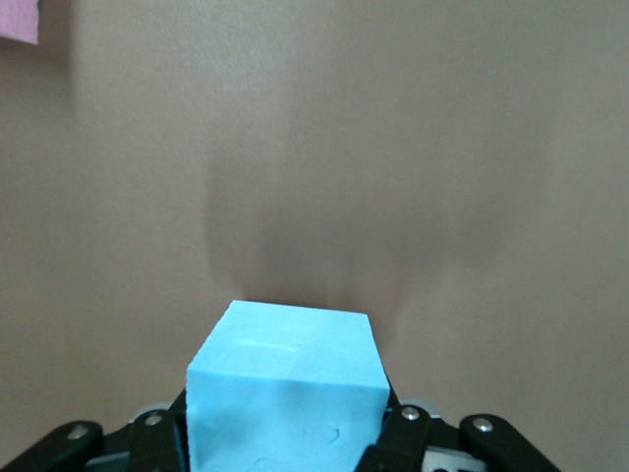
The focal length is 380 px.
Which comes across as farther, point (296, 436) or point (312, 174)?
point (312, 174)

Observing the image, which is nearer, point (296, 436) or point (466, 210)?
point (296, 436)

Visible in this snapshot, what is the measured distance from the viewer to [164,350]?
0.623ft

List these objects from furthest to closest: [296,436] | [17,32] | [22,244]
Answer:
[22,244] → [17,32] → [296,436]

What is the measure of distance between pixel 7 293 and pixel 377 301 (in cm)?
18.1

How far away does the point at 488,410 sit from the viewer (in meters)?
0.20

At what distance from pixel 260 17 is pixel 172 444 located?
0.510ft

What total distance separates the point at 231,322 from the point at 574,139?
16.4 cm

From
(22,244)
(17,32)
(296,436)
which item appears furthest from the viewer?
(22,244)

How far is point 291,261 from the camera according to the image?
17.9cm

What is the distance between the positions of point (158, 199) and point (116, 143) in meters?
0.03

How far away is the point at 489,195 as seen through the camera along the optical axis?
170mm

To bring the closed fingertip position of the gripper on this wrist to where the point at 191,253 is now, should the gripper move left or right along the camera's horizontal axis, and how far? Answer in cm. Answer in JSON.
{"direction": "left", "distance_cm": 4.8}

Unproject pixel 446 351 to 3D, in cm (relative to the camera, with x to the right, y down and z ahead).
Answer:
(6.5, 5.7, 18.8)

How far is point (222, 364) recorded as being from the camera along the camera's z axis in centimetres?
11.4

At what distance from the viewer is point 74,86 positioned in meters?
0.16

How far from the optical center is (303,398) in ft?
0.36

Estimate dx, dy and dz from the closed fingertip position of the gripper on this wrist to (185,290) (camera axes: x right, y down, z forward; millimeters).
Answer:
(-53, -34, 19)

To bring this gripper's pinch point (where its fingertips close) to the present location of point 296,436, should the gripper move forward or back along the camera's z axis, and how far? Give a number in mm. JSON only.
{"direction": "back", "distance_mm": 52}

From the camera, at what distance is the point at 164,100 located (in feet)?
0.54

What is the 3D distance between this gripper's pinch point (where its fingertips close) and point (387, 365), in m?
0.05

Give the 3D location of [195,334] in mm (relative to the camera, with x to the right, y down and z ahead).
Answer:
(-60, 48, 188)

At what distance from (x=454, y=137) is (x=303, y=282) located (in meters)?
0.09

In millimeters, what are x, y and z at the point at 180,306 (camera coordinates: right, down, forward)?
(-66, 33, 185)

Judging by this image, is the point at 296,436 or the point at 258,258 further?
the point at 258,258

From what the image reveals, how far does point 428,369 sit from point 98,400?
171mm

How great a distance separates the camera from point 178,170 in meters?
0.17
